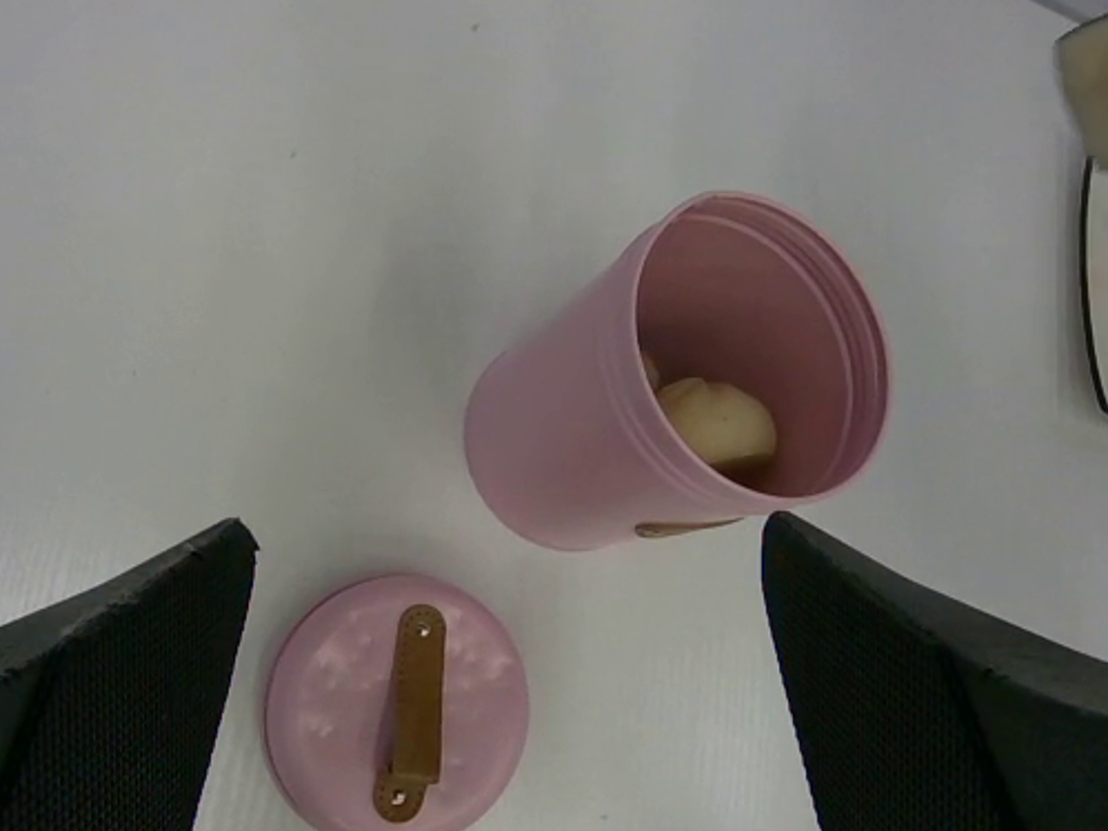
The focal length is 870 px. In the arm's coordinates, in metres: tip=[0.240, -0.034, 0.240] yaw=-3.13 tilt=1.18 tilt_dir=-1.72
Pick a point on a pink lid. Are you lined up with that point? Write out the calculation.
Pink lid: at (329, 687)
Spot straight below the gripper: (315, 614)
Error right in the picture ≈ 0.006 m
Error up in the picture ≈ -0.028 m
Picture right, in the arm's axes = (cos(yaw), sin(yaw)) = (cos(-3.13), sin(-3.13)) = (-1.000, -0.012)
Picture up, in the arm's axes = (-sin(yaw), cos(yaw)) = (0.012, -1.000)
Move = error right · picture right + error up · picture up = 0.006 · (-1.000, -0.012) + (-0.028) · (0.012, -1.000) = (-0.006, 0.028) m
Goal = tip + move = (0.240, -0.034) + (-0.006, 0.028) = (0.234, -0.006) m
Distance to move = √((-0.006)² + 0.028²) = 0.029 m
Lined up (within 0.02 m)? 0.029 ≥ 0.02, so no
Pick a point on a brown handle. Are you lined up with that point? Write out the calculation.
Brown handle: at (418, 665)
Spot straight below the gripper: (315, 614)
Error right in the picture ≈ 0.040 m
Error up in the picture ≈ -0.020 m
Picture right, in the arm's axes = (cos(yaw), sin(yaw)) = (cos(-3.13), sin(-3.13)) = (-1.000, -0.012)
Picture up, in the arm's axes = (-sin(yaw), cos(yaw)) = (0.012, -1.000)
Move = error right · picture right + error up · picture up = 0.040 · (-1.000, -0.012) + (-0.020) · (0.012, -1.000) = (-0.040, 0.020) m
Goal = tip + move = (0.240, -0.034) + (-0.040, 0.020) = (0.200, -0.014) m
Distance to move = √((-0.040)² + 0.020²) = 0.045 m
Lined up (within 0.02 m)? 0.045 ≥ 0.02, so no
